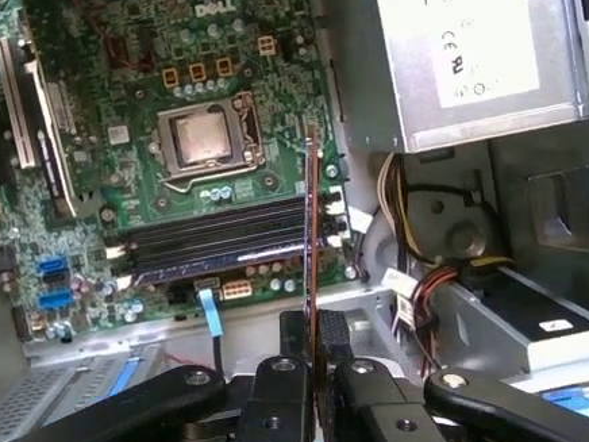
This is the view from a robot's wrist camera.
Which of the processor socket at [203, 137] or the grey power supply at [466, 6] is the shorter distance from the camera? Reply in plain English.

Checking the processor socket at [203, 137] against the grey power supply at [466, 6], the one with less depth is the grey power supply.

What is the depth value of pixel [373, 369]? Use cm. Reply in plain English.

From the viewpoint of this photo, pixel [373, 369] is 12.5 cm away.

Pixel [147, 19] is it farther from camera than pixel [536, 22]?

yes

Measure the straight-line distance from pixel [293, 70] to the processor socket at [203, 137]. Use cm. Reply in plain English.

From pixel [293, 70] to the processor socket at [203, 137] it is 7.6 cm.

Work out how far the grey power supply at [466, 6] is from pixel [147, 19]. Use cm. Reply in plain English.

The distance from the grey power supply at [466, 6] to pixel [147, 19] is 21.8 cm.

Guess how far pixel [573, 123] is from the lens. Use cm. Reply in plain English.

The depth of pixel [573, 123] is 24.2 cm.

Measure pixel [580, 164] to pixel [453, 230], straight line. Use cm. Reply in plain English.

The Euclidean distance from pixel [580, 164] to pixel [453, 230] measures 15.1 cm.

